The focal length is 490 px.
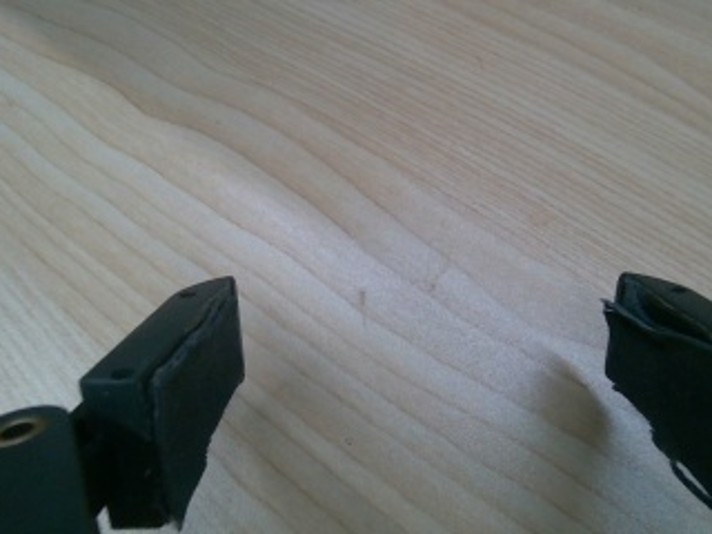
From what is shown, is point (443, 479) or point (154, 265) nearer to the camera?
point (443, 479)

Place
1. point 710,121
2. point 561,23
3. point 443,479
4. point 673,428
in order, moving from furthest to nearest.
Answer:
point 561,23 > point 710,121 > point 443,479 > point 673,428

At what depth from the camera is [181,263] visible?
0.126m

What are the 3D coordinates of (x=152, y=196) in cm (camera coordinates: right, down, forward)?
(-5.6, -2.0, 13.8)

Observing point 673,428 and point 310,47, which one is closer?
point 673,428

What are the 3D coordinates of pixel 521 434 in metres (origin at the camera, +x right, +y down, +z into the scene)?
(0.035, 0.036, 0.101)

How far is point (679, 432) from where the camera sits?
7.0 centimetres

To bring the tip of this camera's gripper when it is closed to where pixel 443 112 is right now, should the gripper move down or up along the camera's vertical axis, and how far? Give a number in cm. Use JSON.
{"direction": "up", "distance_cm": 5.5}

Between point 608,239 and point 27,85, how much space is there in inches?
7.34

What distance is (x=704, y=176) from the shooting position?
0.134 meters

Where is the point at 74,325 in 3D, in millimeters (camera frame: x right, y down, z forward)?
(-67, 14, 119)

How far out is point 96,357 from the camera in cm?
11.5

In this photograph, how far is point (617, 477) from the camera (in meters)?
0.096

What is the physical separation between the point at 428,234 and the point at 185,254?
0.063m

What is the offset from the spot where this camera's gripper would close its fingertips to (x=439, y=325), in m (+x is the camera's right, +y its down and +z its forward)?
(0.004, 0.008, 0.003)

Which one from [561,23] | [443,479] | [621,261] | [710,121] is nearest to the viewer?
[443,479]

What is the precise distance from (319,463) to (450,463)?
1.07 inches

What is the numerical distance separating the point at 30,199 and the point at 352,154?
0.091m

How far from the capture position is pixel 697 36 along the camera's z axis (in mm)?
166

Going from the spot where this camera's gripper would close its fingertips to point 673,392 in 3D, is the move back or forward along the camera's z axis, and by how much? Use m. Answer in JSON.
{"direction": "back", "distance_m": 0.040}

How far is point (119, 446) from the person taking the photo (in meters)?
0.063

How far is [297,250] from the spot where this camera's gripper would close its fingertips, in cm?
3.6

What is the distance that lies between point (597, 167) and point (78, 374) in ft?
0.477

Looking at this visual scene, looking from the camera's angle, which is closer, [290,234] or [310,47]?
[290,234]

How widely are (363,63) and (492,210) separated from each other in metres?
0.072

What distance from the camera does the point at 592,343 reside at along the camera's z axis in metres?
0.110

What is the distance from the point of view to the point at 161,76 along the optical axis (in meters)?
0.164
